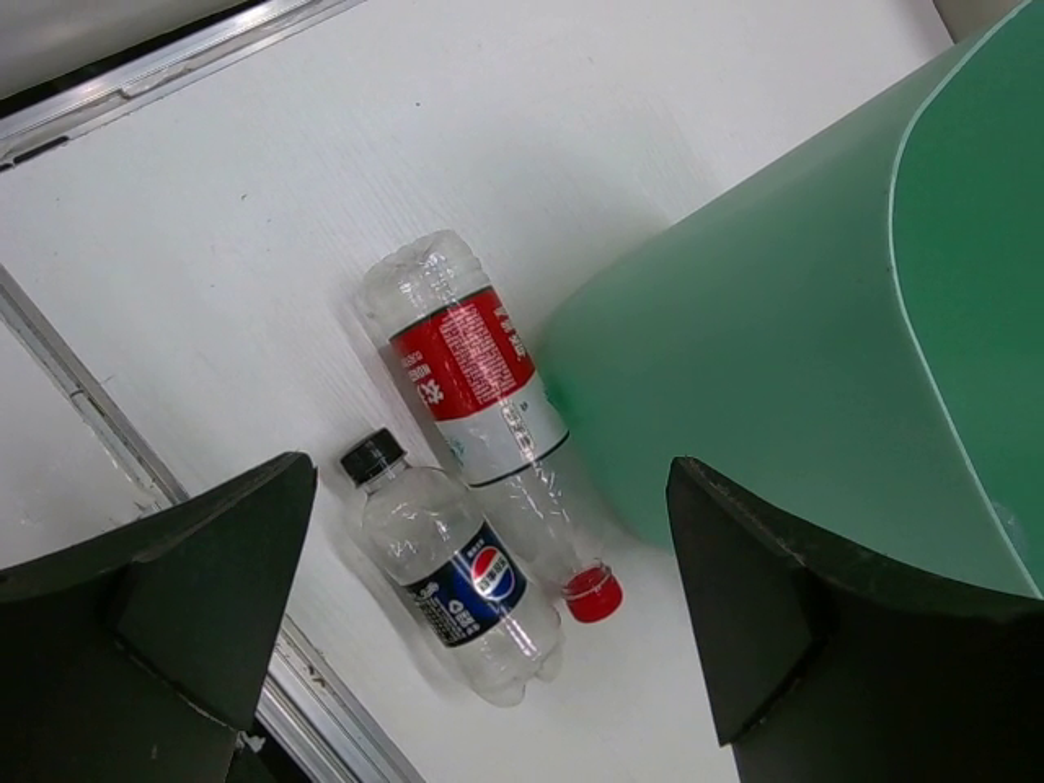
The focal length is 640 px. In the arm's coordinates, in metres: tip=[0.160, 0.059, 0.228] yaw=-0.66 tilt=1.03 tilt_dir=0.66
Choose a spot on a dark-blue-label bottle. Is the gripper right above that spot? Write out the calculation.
Dark-blue-label bottle: pixel (454, 576)
Where the gripper would land: (359, 463)
Error right in the picture ≈ 0.044 m
Error up in the picture ≈ -0.055 m
Picture right, in the arm's axes = (cos(yaw), sin(yaw)) = (cos(-0.66), sin(-0.66)) = (0.790, -0.613)
Picture up, in the arm's axes = (-sin(yaw), cos(yaw)) = (0.613, 0.790)
Move = error right × picture right + error up × picture up = 0.044 × (0.790, -0.613) + (-0.055) × (0.613, 0.790) = (0.001, -0.070) m
Goal = tip + move = (0.160, 0.059) + (0.001, -0.070) = (0.161, -0.011) m
Length of the move = √(0.001² + (-0.070)²) = 0.070 m
Lined up (within 0.02 m)? 0.070 ≥ 0.02, so no
